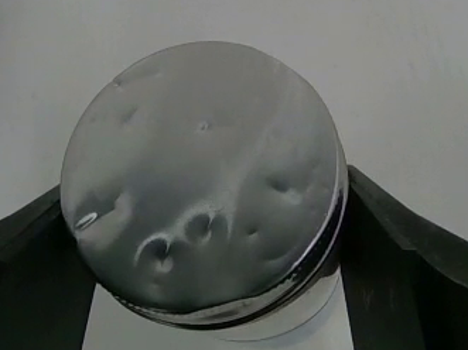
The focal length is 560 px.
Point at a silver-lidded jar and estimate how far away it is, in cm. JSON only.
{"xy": [204, 172], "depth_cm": 11.0}
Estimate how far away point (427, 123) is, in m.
0.259
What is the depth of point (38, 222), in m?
0.104
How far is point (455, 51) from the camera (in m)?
0.272
